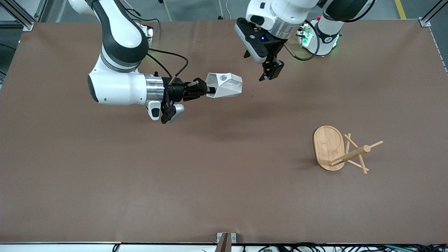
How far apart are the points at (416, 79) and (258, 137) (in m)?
0.920
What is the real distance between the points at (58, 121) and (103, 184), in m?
0.429
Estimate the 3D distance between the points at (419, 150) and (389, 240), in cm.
45.4
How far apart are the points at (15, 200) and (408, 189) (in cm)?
177.6
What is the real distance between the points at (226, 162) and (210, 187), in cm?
13.7
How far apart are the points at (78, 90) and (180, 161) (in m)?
0.702
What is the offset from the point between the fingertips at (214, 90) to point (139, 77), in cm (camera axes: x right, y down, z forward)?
-19.4, -0.7, -16.7
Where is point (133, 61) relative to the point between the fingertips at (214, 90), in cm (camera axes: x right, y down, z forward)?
-18.0, -3.1, -23.8
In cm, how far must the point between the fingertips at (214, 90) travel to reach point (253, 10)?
30.8
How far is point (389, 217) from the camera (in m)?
0.984
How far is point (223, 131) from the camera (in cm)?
114.1
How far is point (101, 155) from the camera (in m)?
1.110
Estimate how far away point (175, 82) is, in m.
0.663
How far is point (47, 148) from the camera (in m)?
1.124
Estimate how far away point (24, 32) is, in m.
1.386
